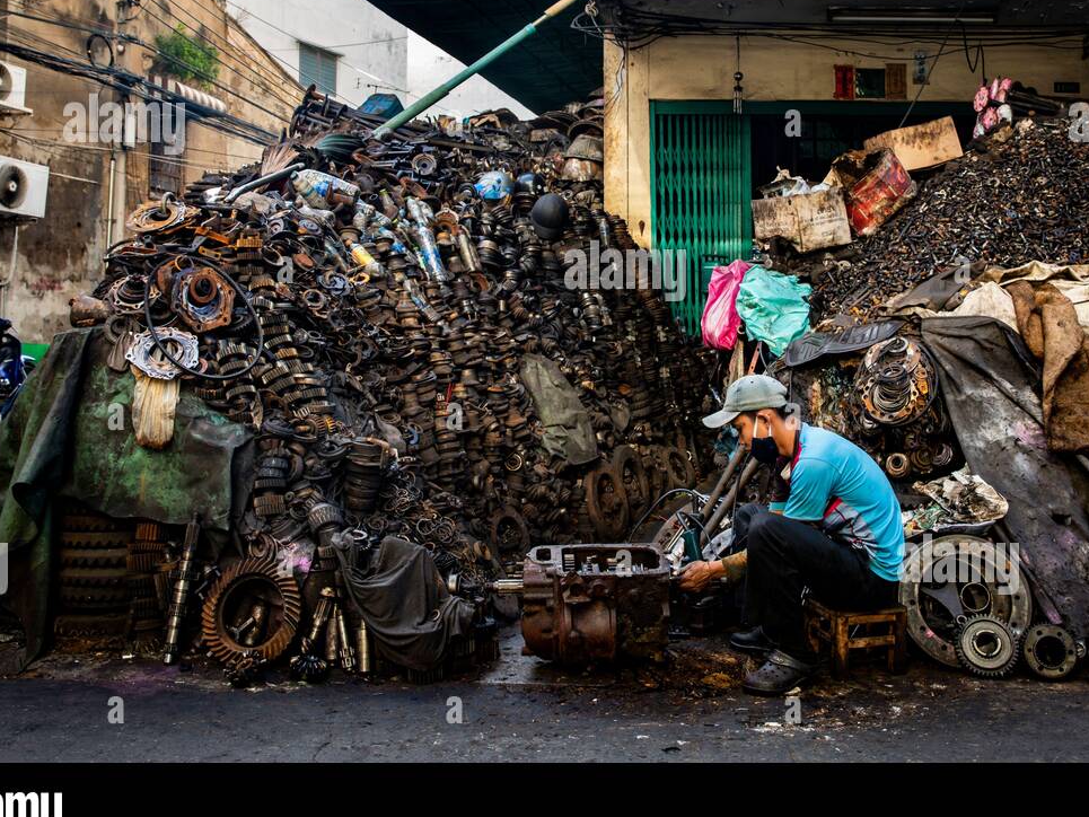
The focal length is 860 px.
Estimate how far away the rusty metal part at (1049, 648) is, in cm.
465.6
